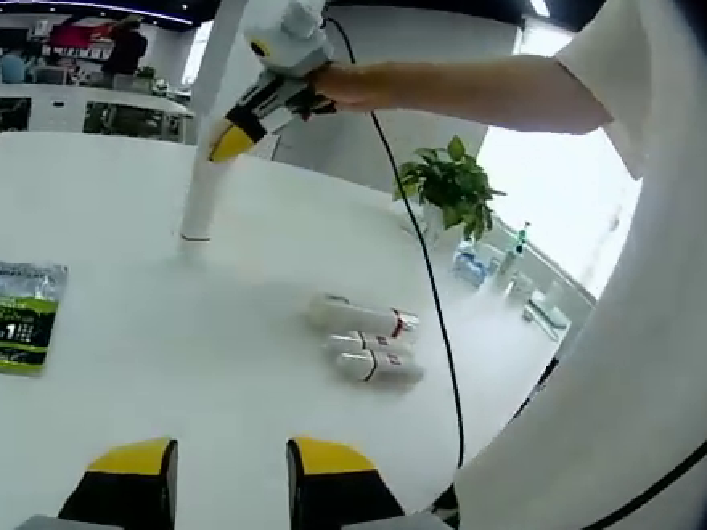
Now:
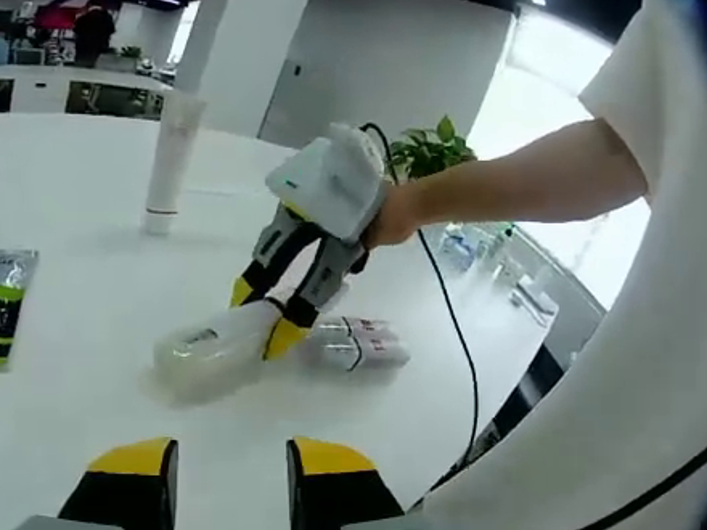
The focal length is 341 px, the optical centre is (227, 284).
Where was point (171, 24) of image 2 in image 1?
[184, 45]
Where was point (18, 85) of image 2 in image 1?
[36, 104]
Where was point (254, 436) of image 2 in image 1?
[278, 441]
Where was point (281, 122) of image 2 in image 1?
[296, 144]
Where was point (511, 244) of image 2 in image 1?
[522, 260]
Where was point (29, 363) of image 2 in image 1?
[64, 371]
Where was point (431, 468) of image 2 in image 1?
[440, 475]
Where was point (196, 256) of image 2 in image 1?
[220, 274]
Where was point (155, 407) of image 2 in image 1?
[185, 413]
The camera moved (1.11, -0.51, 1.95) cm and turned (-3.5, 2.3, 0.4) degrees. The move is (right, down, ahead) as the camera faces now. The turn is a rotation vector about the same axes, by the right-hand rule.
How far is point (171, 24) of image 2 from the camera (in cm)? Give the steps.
Same point in image 1: (184, 45)
Lens distortion: too large to triangulate
Depth by eye ≈ 472.1 cm
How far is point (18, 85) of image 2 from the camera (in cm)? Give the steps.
Same point in image 1: (36, 104)
Lens distortion: too large to triangulate
Depth by eye ≈ 162.3 cm
